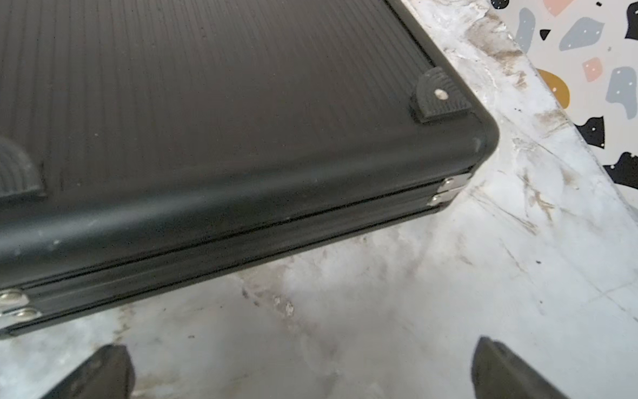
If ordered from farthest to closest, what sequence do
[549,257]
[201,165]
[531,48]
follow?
[531,48], [549,257], [201,165]

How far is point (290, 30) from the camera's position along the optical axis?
0.159 metres

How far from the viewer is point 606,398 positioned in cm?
17.3

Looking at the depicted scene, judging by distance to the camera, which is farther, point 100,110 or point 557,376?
point 557,376

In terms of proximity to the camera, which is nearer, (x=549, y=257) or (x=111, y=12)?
(x=111, y=12)

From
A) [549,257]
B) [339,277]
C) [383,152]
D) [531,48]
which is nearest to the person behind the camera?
[383,152]

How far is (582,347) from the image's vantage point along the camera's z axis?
0.183 metres

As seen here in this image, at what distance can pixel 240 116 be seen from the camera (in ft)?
0.420

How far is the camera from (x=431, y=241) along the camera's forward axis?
19.3 centimetres

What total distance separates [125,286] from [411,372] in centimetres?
11.6

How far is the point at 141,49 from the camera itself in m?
0.133

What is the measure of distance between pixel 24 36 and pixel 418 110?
15.2 cm

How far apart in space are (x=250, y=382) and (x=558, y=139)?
244 mm

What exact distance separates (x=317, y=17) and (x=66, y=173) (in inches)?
4.85

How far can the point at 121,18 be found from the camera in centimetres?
14.0

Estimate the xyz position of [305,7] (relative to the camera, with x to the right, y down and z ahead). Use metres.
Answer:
(-0.007, -0.089, 0.170)

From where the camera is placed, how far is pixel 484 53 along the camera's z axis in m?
0.291

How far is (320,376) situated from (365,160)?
0.266 ft

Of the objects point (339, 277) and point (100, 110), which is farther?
point (339, 277)

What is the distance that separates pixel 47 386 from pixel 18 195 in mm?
72

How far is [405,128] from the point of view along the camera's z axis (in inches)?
5.58

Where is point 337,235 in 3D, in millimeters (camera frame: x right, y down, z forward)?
(8, 14, 168)

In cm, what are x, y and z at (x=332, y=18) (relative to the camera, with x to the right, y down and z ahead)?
(0.7, -8.3, 16.9)
